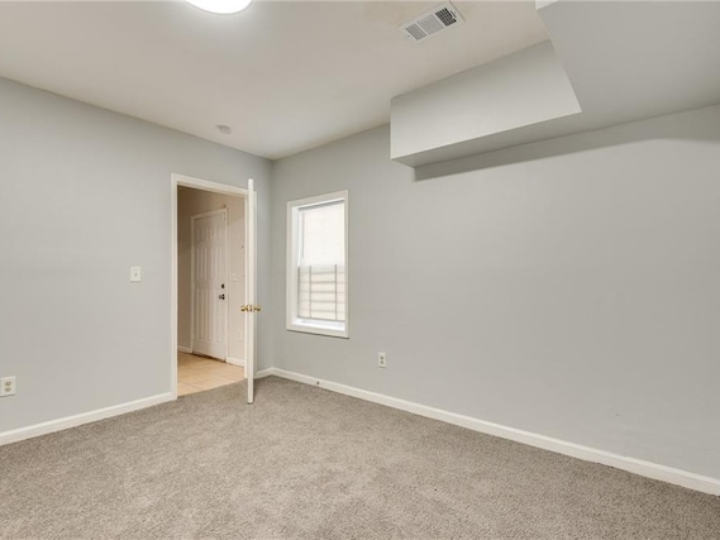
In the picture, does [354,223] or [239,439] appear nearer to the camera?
[239,439]

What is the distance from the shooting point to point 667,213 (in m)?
2.19

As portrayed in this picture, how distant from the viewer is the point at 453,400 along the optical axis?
297 cm

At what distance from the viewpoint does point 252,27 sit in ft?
6.73

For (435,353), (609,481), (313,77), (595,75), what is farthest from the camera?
(435,353)

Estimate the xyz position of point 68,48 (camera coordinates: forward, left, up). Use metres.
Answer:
(2.20, 1.78, 1.36)

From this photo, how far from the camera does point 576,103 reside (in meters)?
2.12

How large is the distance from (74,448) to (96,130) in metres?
2.41

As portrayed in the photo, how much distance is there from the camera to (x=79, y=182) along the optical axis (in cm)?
285

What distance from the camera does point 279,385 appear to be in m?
3.94

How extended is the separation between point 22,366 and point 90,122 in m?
1.93

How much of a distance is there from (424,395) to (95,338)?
2.74 m

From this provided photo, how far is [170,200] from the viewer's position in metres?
3.41

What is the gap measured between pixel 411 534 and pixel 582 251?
1936 millimetres

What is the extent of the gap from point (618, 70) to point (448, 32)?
90 centimetres

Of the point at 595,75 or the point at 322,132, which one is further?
the point at 322,132

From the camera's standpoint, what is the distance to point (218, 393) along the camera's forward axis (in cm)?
363

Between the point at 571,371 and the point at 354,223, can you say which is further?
the point at 354,223

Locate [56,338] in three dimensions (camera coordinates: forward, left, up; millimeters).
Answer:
(2709, 2297, -517)

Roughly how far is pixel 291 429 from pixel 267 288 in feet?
6.37

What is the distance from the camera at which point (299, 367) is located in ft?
13.5

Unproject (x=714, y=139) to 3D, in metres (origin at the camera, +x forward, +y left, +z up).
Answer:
(2.07, -1.91, 0.70)

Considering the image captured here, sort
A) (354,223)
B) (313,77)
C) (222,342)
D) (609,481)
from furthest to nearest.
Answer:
1. (222,342)
2. (354,223)
3. (313,77)
4. (609,481)
